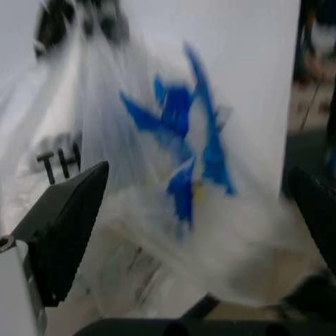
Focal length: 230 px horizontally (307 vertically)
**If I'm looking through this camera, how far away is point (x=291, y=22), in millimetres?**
549 mm

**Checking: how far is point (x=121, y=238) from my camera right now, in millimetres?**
336 mm

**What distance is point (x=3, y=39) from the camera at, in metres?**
0.270 m

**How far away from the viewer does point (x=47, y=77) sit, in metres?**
0.284 m

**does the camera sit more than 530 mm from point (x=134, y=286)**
nope

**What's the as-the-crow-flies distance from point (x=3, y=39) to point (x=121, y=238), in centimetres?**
23.3 cm

